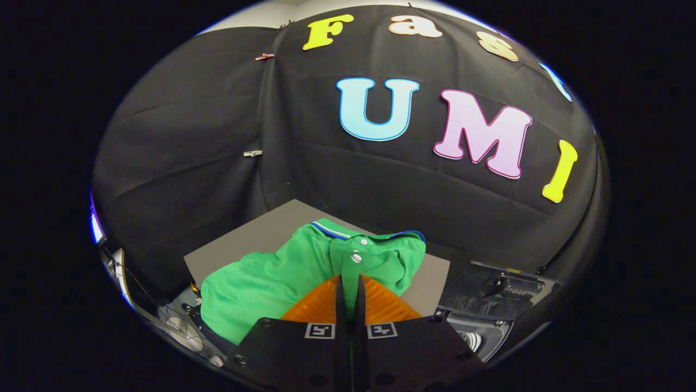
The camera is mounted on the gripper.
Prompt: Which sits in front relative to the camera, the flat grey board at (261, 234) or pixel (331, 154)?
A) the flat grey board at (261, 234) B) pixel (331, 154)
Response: A) the flat grey board at (261, 234)

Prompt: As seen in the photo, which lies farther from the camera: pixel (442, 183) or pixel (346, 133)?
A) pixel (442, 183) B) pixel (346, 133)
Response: B) pixel (346, 133)

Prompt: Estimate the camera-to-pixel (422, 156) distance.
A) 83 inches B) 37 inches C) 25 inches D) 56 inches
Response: C) 25 inches

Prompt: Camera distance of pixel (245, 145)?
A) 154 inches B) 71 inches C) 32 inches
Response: C) 32 inches

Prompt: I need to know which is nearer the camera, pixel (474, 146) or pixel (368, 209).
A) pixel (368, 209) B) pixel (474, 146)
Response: B) pixel (474, 146)

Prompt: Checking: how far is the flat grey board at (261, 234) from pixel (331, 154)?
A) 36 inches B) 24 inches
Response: B) 24 inches

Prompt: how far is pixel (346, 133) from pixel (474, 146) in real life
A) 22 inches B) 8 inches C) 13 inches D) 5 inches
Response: A) 22 inches

